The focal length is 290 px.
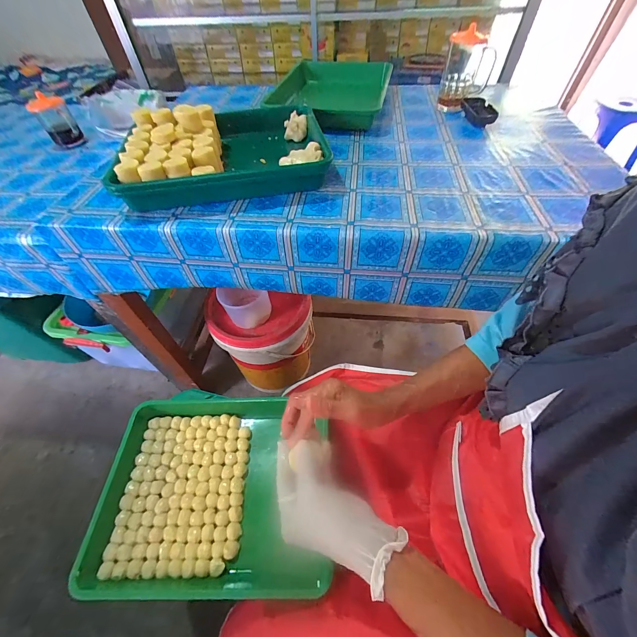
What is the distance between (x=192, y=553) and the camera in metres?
0.429

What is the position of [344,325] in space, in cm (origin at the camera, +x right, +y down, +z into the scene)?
(10.7, 2.9, 121.1)

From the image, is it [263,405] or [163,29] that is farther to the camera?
[163,29]

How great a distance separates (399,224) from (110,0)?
4.777 ft

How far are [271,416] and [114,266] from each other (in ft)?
1.310

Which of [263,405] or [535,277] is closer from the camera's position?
[535,277]

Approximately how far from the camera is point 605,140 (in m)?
1.333

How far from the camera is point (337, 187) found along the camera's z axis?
51.0 centimetres

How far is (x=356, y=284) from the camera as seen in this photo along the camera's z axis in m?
0.507

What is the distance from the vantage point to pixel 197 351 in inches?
43.04

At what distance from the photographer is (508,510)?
0.284m

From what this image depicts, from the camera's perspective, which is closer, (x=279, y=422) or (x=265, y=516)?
(x=265, y=516)

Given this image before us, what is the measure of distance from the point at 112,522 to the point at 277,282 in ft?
1.516

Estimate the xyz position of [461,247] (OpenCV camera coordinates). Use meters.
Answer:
(0.210, -0.103, 0.424)

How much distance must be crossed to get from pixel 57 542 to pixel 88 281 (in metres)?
0.907

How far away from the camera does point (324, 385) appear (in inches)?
14.95

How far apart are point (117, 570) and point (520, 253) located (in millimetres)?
741

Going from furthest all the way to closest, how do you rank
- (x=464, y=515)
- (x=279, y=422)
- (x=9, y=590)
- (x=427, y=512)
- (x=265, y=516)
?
(x=9, y=590)
(x=279, y=422)
(x=265, y=516)
(x=427, y=512)
(x=464, y=515)

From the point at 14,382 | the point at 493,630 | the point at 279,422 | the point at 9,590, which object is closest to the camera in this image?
the point at 493,630

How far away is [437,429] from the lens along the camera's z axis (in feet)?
1.377

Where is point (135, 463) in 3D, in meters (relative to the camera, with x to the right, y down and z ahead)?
(-0.320, 0.254, 0.506)

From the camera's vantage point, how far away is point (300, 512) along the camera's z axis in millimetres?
293

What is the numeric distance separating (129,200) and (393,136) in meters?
0.533
